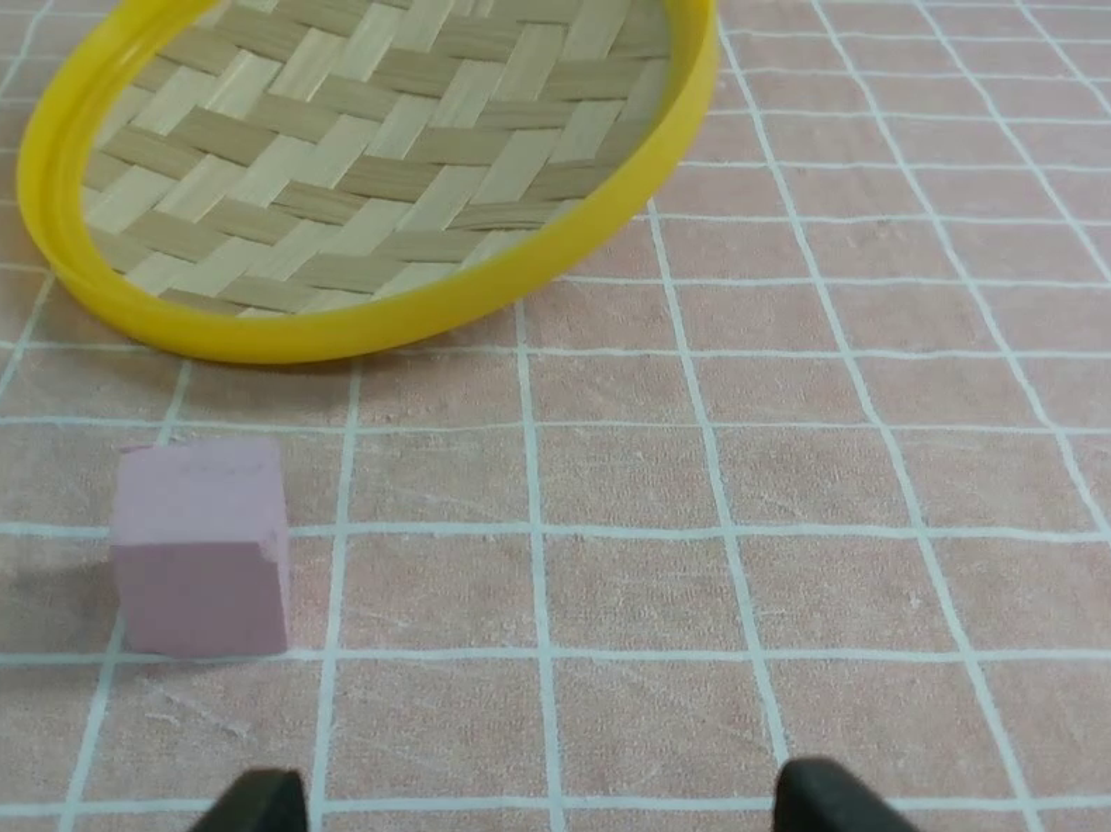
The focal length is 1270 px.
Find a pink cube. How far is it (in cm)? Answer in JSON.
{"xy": [200, 536], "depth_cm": 26.1}
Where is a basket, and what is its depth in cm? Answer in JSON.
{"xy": [319, 170], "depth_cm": 41.5}
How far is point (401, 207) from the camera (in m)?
0.392
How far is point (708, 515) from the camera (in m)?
0.322
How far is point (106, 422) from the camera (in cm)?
34.3
